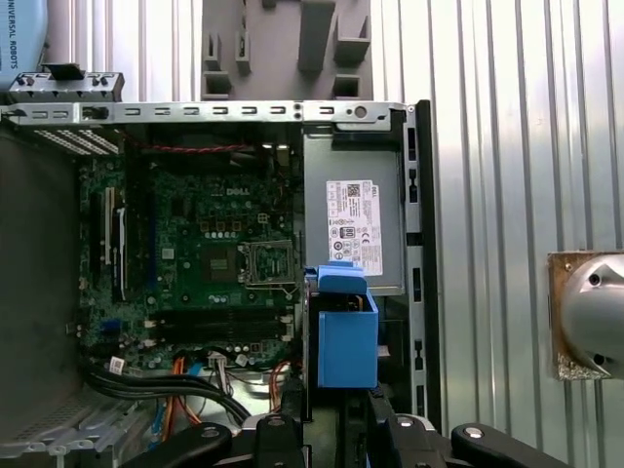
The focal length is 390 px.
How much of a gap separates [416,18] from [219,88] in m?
0.27

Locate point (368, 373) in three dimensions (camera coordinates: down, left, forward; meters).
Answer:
(0.044, -0.018, 0.125)

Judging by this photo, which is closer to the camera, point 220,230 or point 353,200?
point 353,200

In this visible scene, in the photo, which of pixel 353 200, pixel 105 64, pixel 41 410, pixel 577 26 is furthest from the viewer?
pixel 577 26

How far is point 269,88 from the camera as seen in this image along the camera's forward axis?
46.5 centimetres

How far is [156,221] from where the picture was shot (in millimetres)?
440

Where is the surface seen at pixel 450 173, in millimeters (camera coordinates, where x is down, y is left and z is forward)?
(-82, -173, 481)

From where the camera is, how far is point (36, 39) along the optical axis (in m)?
0.43

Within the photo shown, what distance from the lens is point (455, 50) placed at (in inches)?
19.17

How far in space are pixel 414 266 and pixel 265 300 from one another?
0.656ft

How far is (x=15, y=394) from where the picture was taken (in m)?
0.32

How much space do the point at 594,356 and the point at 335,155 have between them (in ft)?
1.29

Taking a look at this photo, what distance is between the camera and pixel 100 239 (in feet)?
1.41

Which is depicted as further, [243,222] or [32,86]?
[243,222]

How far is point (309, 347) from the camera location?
0.13 meters

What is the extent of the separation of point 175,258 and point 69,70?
208 mm

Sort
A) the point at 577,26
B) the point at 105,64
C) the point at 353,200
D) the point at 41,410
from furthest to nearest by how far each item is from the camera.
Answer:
the point at 577,26 > the point at 105,64 > the point at 41,410 > the point at 353,200

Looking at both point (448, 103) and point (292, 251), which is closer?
point (292, 251)

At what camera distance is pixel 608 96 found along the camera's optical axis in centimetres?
49.4

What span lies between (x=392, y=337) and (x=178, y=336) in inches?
9.77

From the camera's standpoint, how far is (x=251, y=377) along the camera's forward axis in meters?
0.44

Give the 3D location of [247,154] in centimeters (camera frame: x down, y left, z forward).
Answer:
(-7.0, 5.4, 32.2)

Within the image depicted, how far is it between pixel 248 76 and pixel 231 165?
165mm
